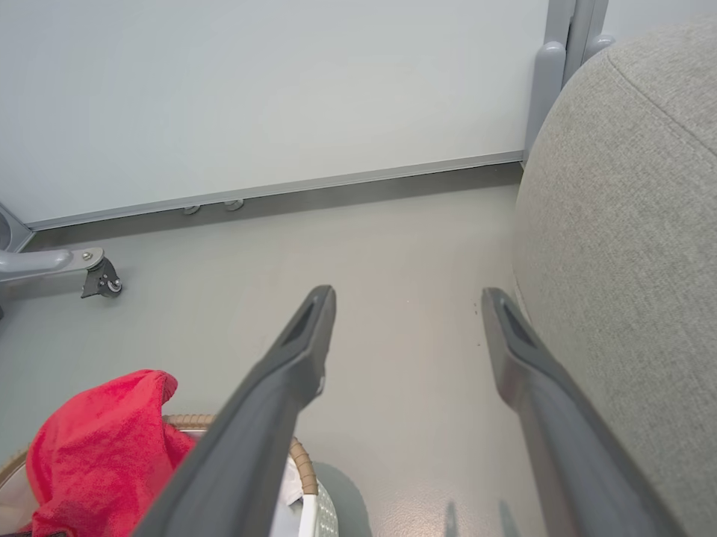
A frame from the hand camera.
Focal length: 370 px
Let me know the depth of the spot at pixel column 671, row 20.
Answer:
I'd say 16.3 inches.
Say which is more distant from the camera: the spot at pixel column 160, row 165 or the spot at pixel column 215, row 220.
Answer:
The spot at pixel column 215, row 220 is the more distant one.
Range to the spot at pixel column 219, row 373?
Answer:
About 20.3 inches from the camera.
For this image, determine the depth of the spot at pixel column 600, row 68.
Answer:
It's roughly 8.9 inches from the lens.
